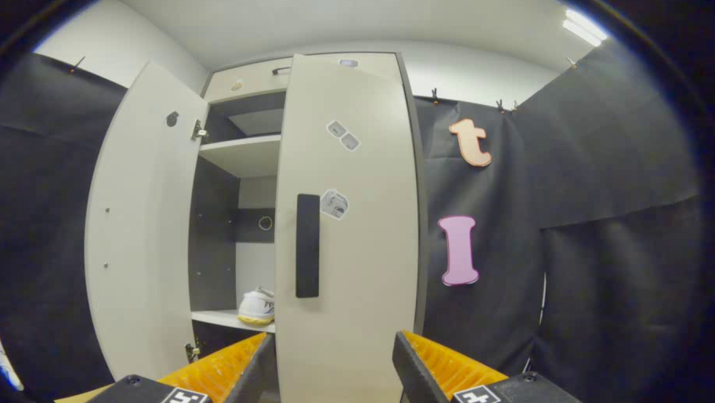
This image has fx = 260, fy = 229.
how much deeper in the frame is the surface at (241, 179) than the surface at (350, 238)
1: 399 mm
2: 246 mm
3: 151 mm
1
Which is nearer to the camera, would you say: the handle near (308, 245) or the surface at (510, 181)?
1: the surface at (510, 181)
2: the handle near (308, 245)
2
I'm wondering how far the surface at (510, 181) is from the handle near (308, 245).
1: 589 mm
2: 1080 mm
2
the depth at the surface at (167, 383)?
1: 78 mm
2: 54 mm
2
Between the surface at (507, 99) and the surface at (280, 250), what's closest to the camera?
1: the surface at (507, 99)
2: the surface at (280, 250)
2
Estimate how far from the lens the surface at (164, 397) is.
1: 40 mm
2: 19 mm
1
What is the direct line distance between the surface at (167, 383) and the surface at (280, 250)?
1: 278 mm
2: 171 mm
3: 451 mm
1
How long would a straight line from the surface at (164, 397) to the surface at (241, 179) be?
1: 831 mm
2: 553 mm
1
